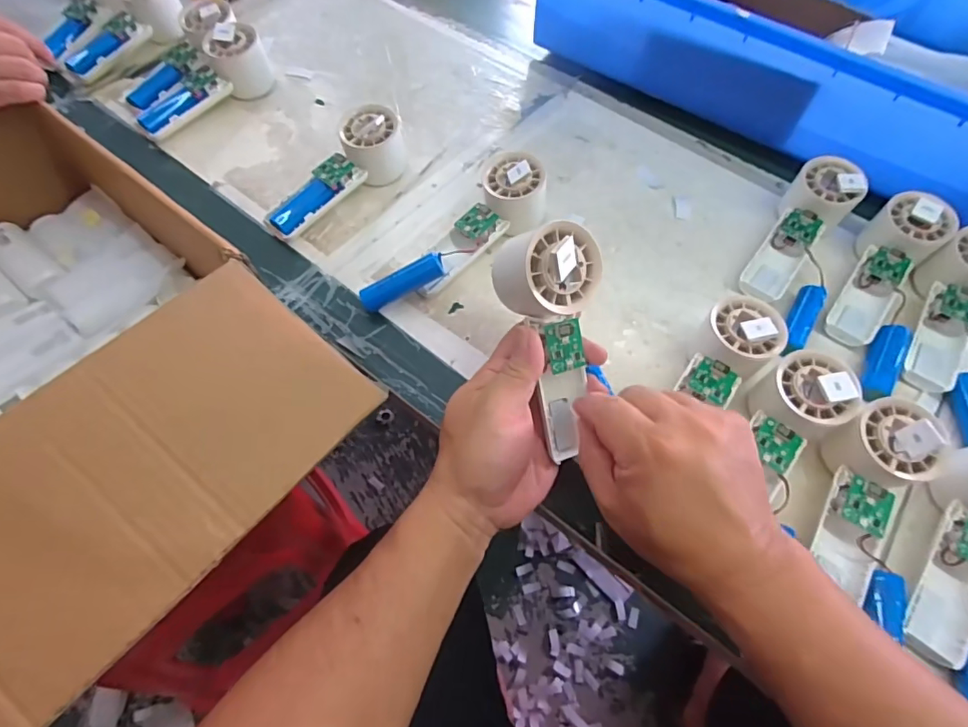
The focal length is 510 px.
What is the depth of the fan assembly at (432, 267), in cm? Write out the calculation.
Opposite edges: (370, 312), (531, 156)
Physical span ≈ 19.6 cm
Apparent span = √((531 − 370)² + (312 − 156)²) = 224 px
Depth = focal length × physical span / apparent span = 510 × 19.6 / 224 = 44.6 cm
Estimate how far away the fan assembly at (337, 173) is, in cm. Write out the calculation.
Opposite edges: (392, 109), (284, 240)
Physical span ≈ 16.0 cm
Apparent span = √((392 − 284)² + (240 − 109)²) = 170 px
Depth = focal length × physical span / apparent span = 510 × 16.0 / 170 = 48.0 cm
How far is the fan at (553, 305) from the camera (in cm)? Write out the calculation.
Opposite edges: (507, 240), (576, 455)
Physical span ≈ 15.1 cm
Apparent span = √((576 − 507)² + (455 − 240)²) = 226 px
Depth = focal length × physical span / apparent span = 510 × 15.1 / 226 = 34.1 cm
